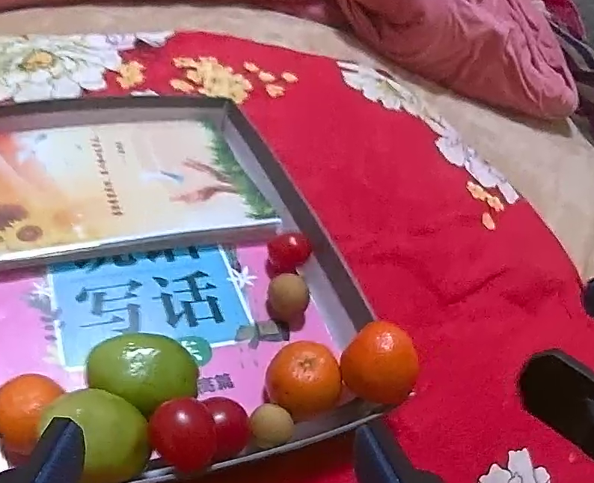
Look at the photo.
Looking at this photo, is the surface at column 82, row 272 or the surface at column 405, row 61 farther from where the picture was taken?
Farther: the surface at column 405, row 61

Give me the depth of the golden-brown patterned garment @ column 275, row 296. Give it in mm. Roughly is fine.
I can't spot any golden-brown patterned garment.

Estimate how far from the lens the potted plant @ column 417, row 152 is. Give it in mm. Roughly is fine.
There isn't a potted plant in this view.

